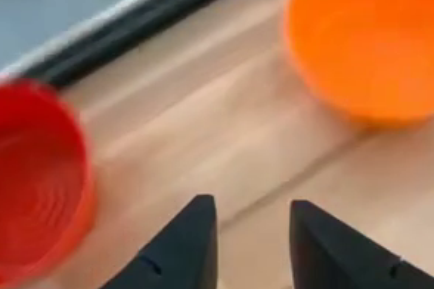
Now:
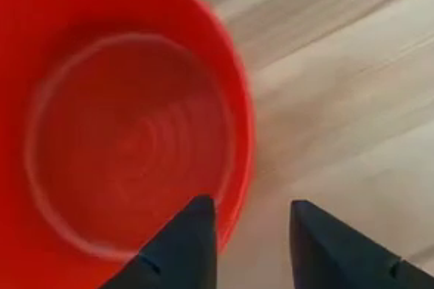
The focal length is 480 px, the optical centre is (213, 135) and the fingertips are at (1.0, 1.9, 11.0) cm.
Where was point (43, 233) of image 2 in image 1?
out of view
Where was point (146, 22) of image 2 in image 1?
[33, 126]
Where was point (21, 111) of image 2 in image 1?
out of view
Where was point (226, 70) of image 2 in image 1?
[82, 149]
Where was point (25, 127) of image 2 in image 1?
out of view
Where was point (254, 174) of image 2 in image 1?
[103, 209]
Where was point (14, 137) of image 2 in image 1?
out of view
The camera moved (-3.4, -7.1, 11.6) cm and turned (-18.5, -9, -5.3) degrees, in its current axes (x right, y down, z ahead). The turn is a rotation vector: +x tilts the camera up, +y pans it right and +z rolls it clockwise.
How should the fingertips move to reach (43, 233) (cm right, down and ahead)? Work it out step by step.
Same point in image 1: out of view, so can't triangulate
Depth by eye: about 19.1 cm
Right of the camera = (x - centre x) * depth / focal length = (43 - 213) * 19.1 / 480 = -6.8 cm
Down from the camera = (y - centre y) * depth / focal length = (233 - 135) * 19.1 / 480 = 3.9 cm
Offset = (right, down, depth) - fingertips = (-6.8, 3.9, 19.1) - (1.0, 1.9, 11.0) = (-7.8, 2.0, 8.1) cm
Is that point where the fingertips would close? no
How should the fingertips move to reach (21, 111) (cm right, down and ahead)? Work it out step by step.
Same point in image 1: out of view, so can't triangulate
Depth by eye: about 19.3 cm
Right of the camera = (x - centre x) * depth / focal length = (21 - 213) * 19.3 / 480 = -7.7 cm
Down from the camera = (y - centre y) * depth / focal length = (111 - 135) * 19.3 / 480 = -1.0 cm
Offset = (right, down, depth) - fingertips = (-7.7, -1.0, 19.3) - (1.0, 1.9, 11.0) = (-8.7, -2.9, 8.3) cm
Is that point where the fingertips would close? no
